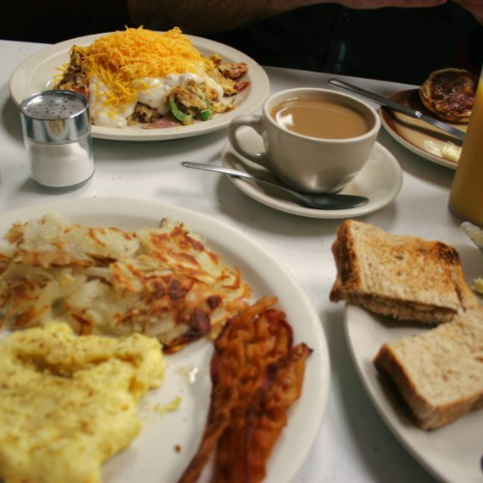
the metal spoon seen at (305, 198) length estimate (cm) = 15.4
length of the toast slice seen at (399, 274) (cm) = 10.8
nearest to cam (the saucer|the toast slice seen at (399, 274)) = toast slice
